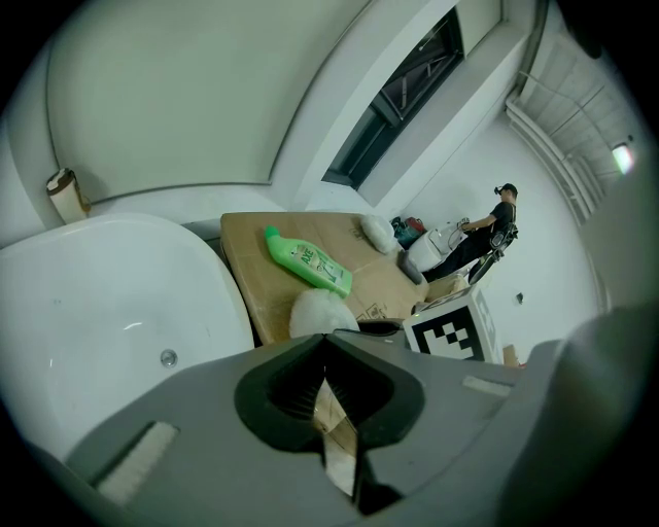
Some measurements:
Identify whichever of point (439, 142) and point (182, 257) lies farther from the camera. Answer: point (439, 142)
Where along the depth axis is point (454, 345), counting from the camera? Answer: approx. 97 mm
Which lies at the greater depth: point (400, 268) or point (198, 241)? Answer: point (400, 268)
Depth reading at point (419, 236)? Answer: approx. 2030 mm
